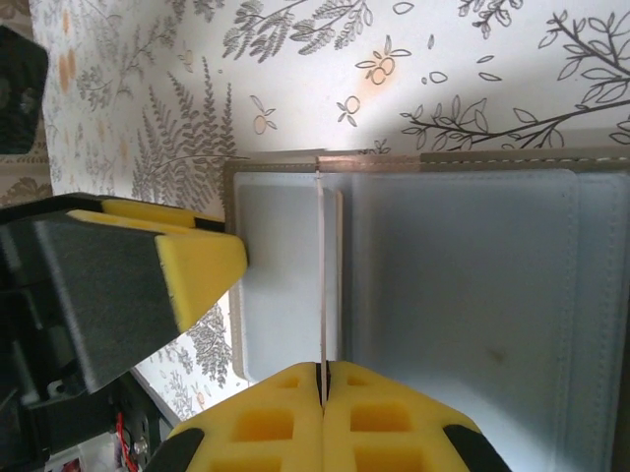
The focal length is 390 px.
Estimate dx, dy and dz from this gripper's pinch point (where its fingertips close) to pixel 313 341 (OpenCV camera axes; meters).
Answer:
(-0.003, 0.002, 0.043)

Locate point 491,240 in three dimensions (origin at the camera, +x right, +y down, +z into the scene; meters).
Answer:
(0.041, 0.001, 0.091)

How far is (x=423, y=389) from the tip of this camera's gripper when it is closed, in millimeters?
35

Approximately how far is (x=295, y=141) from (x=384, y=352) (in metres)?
0.083

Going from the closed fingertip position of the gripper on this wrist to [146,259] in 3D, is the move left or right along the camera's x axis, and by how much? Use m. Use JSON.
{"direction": "left", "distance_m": 0.057}

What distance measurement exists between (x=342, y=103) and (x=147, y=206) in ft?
0.334

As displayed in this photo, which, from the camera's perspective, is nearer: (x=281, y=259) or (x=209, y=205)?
(x=281, y=259)

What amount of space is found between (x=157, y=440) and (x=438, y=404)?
33.0 cm

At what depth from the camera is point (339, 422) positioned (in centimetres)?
6.4

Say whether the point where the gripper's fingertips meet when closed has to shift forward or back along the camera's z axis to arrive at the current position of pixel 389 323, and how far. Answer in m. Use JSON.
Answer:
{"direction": "forward", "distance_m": 0.021}

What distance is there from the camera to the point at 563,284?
8.2 centimetres

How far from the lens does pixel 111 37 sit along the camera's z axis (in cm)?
28.2

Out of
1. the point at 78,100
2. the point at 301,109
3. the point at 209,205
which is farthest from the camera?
the point at 78,100

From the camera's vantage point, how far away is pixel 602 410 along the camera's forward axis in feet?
0.268

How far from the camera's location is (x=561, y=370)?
0.085 meters

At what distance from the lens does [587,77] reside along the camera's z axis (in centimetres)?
7.9

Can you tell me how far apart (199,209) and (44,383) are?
0.360ft

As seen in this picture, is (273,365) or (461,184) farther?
(273,365)

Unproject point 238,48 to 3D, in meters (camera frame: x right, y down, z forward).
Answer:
(-0.035, -0.082, 0.167)

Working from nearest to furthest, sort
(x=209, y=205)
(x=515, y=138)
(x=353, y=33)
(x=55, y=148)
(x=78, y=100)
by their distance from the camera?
1. (x=515, y=138)
2. (x=353, y=33)
3. (x=209, y=205)
4. (x=78, y=100)
5. (x=55, y=148)

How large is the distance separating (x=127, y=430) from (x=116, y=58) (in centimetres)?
32.2

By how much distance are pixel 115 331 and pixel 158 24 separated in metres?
0.184

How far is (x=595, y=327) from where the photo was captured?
8.0cm

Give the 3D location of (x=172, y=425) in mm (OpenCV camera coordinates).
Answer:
(-112, 147, 294)

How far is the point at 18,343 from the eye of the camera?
12.3cm

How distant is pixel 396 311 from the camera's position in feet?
0.368

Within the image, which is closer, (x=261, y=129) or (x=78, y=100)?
(x=261, y=129)
